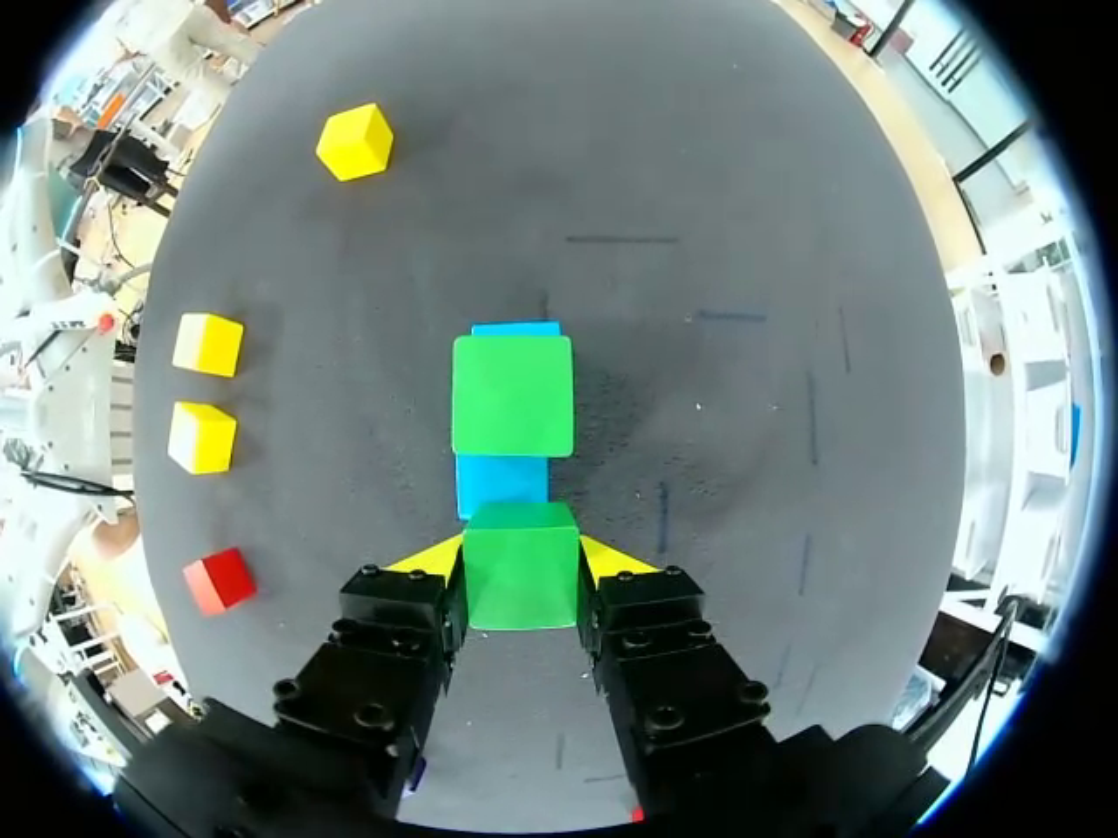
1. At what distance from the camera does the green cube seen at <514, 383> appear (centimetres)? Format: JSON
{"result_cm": 9.0}
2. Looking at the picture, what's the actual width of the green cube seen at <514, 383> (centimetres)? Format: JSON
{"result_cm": 2.9}
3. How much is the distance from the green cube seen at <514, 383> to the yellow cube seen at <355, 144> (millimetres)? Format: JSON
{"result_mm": 157}
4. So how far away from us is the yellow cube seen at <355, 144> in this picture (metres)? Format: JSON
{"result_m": 0.133}
